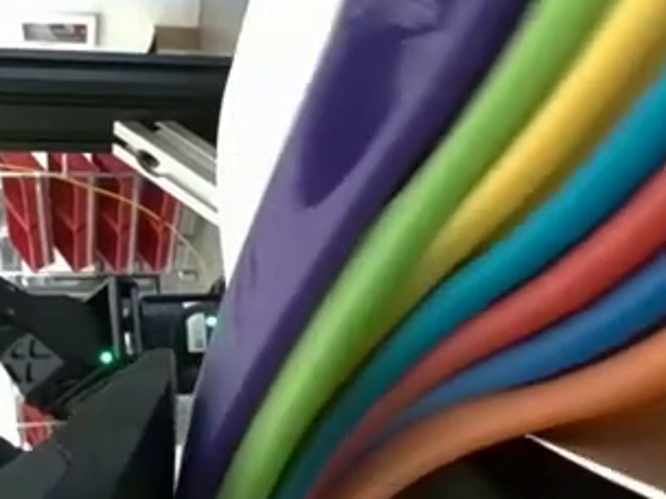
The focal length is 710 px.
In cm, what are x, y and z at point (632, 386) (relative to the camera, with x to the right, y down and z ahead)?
(3.0, 1.4, 7.9)

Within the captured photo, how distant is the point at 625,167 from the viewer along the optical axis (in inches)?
2.85

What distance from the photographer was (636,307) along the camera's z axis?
0.252 ft

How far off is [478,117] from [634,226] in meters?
0.018

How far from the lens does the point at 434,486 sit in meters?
0.080

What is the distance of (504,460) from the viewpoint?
0.242 ft

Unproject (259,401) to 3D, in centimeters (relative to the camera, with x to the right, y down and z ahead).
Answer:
(-0.9, 1.9, 8.8)

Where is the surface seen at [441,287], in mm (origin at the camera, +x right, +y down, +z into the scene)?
(12, 4, 83)

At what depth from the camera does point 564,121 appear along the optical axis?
72 mm

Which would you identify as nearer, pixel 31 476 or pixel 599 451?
pixel 31 476

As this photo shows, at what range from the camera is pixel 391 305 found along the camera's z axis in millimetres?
82

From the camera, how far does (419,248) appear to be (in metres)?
0.080

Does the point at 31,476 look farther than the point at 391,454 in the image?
No

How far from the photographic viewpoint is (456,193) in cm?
7.7

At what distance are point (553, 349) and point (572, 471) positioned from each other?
0.014m

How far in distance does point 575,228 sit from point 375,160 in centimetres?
2.1

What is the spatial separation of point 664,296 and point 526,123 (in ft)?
0.071

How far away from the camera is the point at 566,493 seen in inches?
2.66
